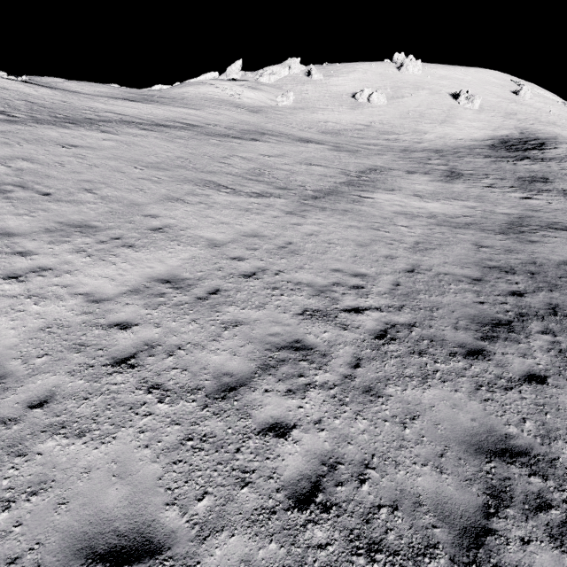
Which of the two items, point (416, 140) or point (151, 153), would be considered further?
point (416, 140)

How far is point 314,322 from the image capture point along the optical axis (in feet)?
23.7

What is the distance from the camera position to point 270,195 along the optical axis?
15.1 meters

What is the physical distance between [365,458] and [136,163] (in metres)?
16.8

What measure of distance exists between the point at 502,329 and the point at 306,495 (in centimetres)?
692

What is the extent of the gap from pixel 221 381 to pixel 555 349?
8193 mm

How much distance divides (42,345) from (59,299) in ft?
4.80

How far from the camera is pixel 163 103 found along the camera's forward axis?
129 ft

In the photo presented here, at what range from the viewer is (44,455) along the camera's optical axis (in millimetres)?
4078

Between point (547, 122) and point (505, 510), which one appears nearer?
point (505, 510)

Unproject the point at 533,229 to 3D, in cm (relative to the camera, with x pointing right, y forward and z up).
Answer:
(1331, 1508, 290)

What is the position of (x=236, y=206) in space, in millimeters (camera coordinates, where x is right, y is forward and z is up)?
(-2172, 12992, 3512)

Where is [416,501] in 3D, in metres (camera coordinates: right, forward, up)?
(1.92, 4.08, -3.14)

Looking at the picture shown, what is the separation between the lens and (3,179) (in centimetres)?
1091

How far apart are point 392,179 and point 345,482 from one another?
22.5m

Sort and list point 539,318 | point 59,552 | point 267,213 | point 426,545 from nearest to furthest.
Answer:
point 59,552
point 426,545
point 539,318
point 267,213

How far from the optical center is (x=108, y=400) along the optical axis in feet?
16.0

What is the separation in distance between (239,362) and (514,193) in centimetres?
2580

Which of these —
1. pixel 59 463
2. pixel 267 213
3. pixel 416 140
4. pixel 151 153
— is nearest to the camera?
pixel 59 463

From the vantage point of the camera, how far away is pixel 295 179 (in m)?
18.3

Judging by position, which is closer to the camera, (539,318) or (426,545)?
(426,545)

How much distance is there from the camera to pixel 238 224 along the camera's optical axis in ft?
38.1

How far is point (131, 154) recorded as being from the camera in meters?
16.2
